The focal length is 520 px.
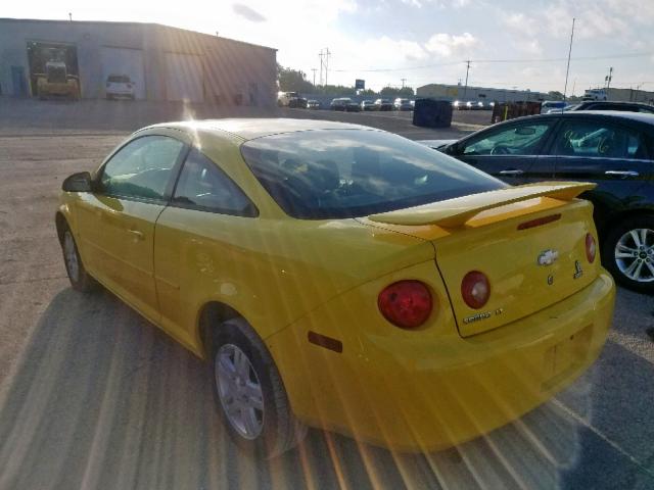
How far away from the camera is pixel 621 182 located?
450 centimetres

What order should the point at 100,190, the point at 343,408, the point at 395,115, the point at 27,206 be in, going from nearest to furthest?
the point at 343,408, the point at 100,190, the point at 27,206, the point at 395,115

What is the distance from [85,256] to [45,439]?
1765mm

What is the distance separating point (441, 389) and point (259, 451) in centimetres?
104

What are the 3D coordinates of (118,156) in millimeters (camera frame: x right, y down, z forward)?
(-1538, -651, 3809)

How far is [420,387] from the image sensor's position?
1.81m

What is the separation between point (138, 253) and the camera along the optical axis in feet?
10.3

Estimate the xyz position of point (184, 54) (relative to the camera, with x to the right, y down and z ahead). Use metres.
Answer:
(-12.11, -16.18, 43.94)

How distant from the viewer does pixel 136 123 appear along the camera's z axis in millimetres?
26281

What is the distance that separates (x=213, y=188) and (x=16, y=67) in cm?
4566

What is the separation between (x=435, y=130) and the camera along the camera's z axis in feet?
93.8

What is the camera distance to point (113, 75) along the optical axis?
41.1 metres

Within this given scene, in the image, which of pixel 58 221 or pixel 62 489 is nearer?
pixel 62 489

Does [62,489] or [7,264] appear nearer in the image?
[62,489]

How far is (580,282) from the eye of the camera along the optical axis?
2445 millimetres

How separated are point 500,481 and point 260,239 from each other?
59.6 inches

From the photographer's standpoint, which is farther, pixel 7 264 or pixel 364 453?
pixel 7 264

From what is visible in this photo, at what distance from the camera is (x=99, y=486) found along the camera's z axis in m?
2.30

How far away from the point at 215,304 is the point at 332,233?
81 centimetres

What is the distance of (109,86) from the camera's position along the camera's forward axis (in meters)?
39.8

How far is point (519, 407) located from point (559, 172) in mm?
3492

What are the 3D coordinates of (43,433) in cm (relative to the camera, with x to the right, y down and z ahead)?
(-145, 97, 265)

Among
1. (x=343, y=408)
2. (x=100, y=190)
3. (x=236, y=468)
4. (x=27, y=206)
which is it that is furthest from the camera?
(x=27, y=206)
